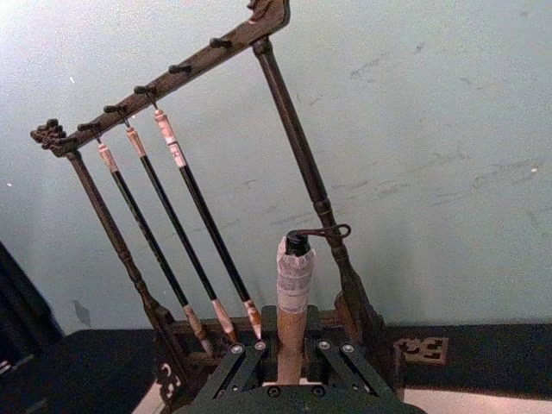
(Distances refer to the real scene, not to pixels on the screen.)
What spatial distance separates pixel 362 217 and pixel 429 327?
14.7 cm

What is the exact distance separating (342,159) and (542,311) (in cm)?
24.4

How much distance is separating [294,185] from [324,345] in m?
0.270

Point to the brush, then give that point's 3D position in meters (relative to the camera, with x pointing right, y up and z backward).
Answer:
(294, 276), at (0.007, -0.024, -0.120)

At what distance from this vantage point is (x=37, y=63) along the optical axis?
1.663 feet

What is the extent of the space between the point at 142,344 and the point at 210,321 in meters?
0.333

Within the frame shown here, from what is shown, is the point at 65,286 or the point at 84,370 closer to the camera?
the point at 84,370

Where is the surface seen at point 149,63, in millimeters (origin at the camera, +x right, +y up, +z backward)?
(-154, 178, -418)

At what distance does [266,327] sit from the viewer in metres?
0.145

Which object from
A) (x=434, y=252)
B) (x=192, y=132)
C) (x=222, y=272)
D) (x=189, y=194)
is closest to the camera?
(x=434, y=252)

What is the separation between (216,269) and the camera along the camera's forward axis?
517 mm

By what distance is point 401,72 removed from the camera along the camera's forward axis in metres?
0.297

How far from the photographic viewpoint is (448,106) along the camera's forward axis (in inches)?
11.51

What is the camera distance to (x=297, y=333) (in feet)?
0.467

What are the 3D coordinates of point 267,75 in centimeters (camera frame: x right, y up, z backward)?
(-0.4, 9.2, -23.6)

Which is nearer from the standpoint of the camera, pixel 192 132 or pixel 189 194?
pixel 192 132

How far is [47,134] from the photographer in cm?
35.8

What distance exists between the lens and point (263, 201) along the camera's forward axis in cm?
42.5
